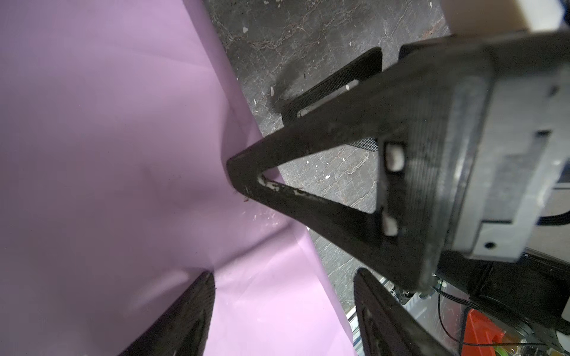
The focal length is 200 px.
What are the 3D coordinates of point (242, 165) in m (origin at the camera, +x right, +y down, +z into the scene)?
(-0.017, -0.001, 0.080)

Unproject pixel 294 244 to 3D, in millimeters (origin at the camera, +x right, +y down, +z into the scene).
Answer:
(5, 40, 111)

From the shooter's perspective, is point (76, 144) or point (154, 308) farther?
point (154, 308)

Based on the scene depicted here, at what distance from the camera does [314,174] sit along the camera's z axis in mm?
205

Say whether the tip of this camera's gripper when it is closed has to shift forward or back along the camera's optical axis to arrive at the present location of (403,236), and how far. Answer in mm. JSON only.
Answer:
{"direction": "back", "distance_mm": 35}

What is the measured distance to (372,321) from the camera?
76 mm

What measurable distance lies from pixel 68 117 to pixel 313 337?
0.506ft

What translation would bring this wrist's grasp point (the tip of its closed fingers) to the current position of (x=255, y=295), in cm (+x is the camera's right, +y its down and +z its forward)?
(-1.5, 1.3, 1.3)

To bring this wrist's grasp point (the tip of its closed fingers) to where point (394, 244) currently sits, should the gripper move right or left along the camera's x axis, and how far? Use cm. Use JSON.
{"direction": "right", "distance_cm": 3.5}

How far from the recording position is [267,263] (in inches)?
4.20

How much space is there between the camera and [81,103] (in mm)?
63

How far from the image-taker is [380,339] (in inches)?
2.77

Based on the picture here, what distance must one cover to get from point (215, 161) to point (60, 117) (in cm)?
4.8

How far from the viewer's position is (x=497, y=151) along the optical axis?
1.70 inches

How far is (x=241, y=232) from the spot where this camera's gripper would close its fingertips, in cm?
3.0

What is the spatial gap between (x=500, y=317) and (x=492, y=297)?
0.069 ft

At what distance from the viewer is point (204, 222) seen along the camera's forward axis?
9.1 cm

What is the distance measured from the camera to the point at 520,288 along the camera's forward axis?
0.24 meters

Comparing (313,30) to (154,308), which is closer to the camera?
(154,308)

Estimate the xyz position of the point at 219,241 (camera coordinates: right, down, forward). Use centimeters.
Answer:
(-3.1, 3.2, 9.5)

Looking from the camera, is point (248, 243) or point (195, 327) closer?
point (195, 327)

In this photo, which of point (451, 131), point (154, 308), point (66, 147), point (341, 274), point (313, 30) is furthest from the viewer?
point (341, 274)

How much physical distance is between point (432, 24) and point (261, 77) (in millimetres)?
240

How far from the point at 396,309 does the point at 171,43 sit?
0.12 metres

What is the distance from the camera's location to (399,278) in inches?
2.61

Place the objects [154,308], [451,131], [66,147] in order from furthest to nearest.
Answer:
[154,308]
[66,147]
[451,131]

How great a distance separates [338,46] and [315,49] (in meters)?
0.03
